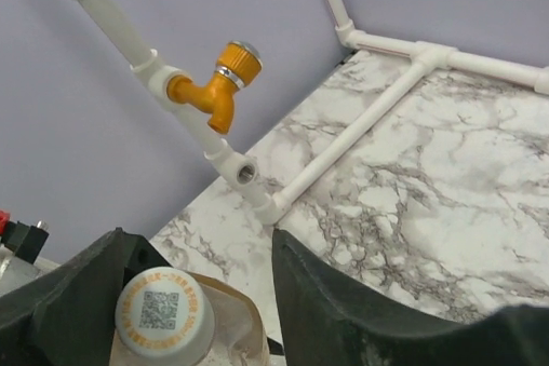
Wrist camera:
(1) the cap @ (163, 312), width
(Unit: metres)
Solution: Approximately 0.034 metres.
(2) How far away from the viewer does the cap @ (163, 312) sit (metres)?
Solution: It's about 0.131 metres away.
